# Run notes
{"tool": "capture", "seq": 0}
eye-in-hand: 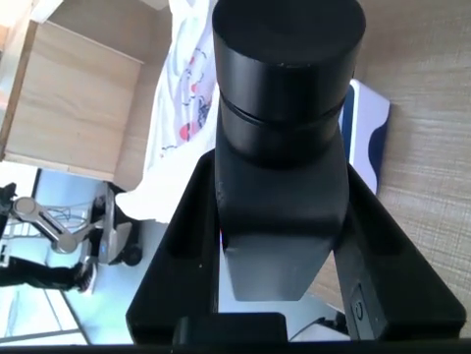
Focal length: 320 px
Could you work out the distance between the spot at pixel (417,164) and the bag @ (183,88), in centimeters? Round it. 36 cm
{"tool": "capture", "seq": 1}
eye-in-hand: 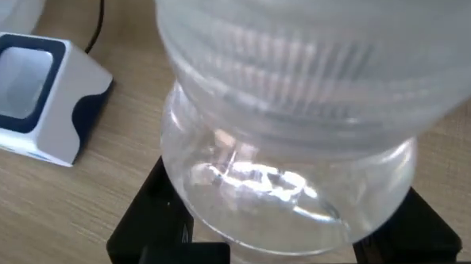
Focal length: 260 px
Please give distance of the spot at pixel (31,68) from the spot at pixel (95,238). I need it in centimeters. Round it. 17 cm
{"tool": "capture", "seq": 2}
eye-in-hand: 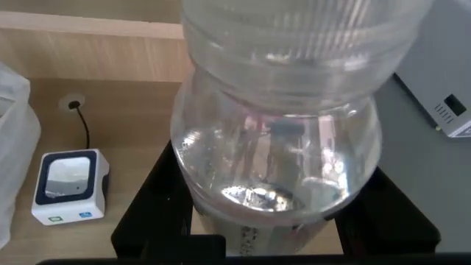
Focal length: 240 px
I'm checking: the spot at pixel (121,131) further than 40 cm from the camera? Yes
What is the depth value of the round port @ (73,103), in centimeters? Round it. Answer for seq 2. 57 cm
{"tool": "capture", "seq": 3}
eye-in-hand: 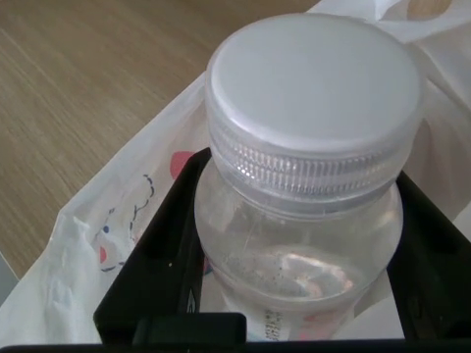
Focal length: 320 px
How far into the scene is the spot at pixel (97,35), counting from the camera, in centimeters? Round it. 40 cm
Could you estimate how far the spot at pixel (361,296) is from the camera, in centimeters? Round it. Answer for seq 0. 8 cm
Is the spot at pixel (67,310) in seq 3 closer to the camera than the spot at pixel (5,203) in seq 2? Yes
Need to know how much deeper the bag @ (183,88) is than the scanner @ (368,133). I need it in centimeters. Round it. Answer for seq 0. 22 cm
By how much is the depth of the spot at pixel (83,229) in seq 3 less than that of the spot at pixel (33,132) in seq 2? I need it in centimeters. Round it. 26 cm
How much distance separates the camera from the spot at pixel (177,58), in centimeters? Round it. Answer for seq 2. 60 cm
